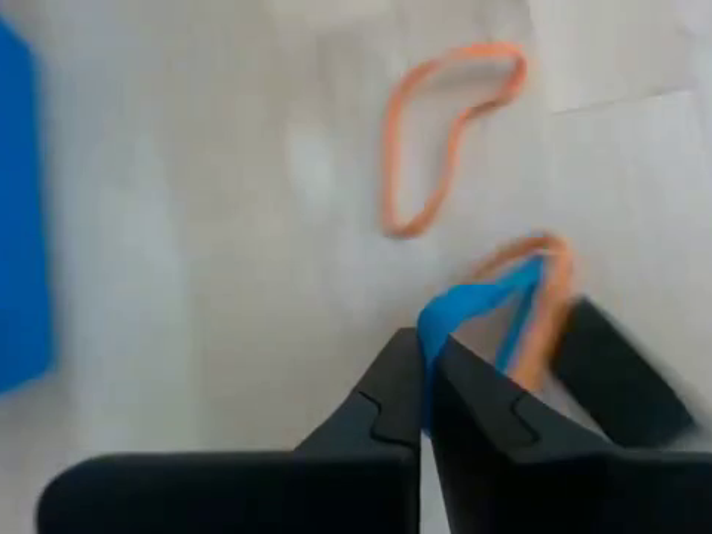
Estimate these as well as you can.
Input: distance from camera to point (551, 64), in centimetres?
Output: 16.6 centimeters
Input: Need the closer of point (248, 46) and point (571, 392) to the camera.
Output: point (571, 392)
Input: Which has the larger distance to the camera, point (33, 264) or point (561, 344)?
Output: point (33, 264)
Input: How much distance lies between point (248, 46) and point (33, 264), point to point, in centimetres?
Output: 11.1 centimeters
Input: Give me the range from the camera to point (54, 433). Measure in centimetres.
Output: 18.1 centimeters
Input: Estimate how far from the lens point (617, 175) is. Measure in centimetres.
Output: 16.0 centimeters
